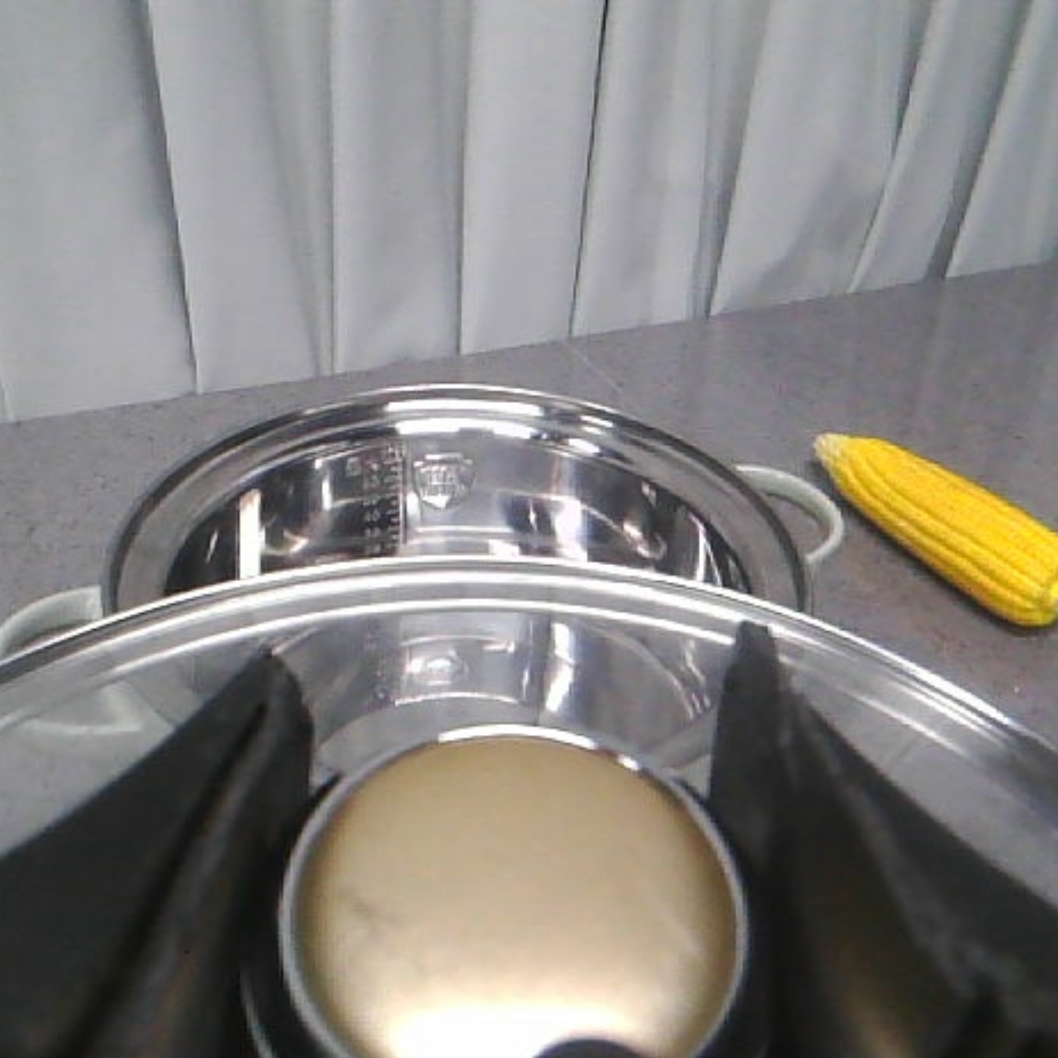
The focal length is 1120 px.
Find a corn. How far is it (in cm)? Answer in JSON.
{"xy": [1022, 570], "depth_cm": 56.3}
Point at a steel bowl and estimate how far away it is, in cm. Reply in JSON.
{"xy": [428, 469], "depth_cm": 48.3}
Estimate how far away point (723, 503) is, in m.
0.426
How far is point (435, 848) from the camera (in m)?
0.095
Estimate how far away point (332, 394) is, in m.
0.765
